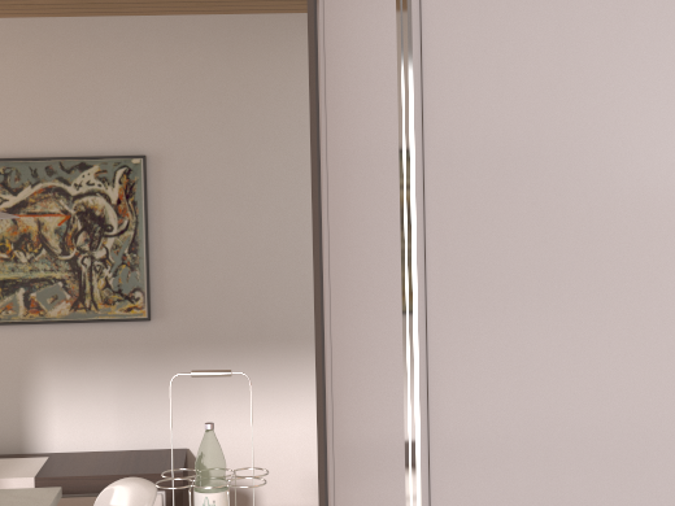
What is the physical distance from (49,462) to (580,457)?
524 centimetres

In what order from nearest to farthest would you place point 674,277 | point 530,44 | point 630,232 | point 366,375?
point 674,277
point 630,232
point 530,44
point 366,375

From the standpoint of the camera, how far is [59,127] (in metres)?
5.48

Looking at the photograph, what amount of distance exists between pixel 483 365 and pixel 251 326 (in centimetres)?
518

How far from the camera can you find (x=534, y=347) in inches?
15.1

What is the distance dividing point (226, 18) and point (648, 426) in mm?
5413

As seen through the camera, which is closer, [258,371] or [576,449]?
[576,449]

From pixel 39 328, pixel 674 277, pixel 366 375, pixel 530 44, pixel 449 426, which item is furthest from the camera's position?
pixel 39 328

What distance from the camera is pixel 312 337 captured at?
5635mm

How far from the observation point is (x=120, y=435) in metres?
5.57

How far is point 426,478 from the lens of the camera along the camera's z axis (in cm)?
60

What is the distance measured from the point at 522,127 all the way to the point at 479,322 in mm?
103

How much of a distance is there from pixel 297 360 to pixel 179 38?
65.4 inches

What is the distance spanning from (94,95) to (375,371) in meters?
4.89

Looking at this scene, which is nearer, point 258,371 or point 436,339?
point 436,339

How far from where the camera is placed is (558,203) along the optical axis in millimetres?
349

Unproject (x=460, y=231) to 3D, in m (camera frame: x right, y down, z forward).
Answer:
(0.05, -0.01, 0.50)

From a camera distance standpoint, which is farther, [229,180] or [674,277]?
[229,180]

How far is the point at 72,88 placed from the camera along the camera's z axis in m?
5.47

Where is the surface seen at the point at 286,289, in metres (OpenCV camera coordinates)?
(-0.25, 0.18, 5.61)

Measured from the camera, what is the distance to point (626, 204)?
0.95 ft

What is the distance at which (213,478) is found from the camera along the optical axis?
2945mm

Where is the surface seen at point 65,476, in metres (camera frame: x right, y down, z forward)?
(-1.20, 0.99, 5.02)
